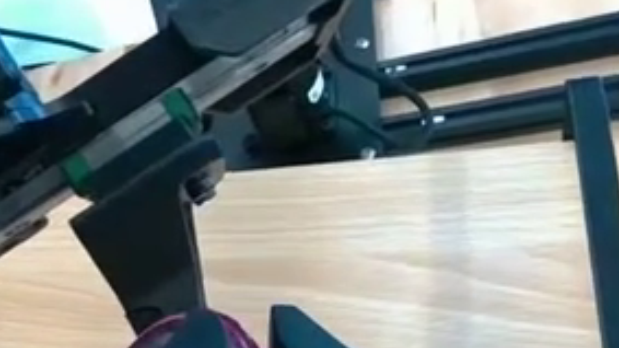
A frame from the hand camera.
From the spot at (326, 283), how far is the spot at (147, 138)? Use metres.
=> The real-world distance between the spot at (326, 283) and the spot at (147, 138) is approximately 0.160 metres.
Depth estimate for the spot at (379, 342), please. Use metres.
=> The estimated depth of the spot at (379, 342) from the camera is 0.255 metres.
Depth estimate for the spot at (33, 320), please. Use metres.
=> The camera sees the spot at (33, 320) at a depth of 0.297 metres.
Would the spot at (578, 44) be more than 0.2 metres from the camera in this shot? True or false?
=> True.
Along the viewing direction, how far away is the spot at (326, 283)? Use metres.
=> The estimated depth of the spot at (326, 283) from the camera is 0.274 metres.
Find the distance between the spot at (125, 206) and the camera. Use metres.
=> Looking through the camera, the spot at (125, 206) is about 0.122 metres away.
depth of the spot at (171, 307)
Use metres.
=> Measured from the camera, the spot at (171, 307) is 0.132 metres away.
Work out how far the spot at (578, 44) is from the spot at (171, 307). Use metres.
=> The spot at (171, 307) lies at a distance from the spot at (578, 44) of about 0.411 metres.
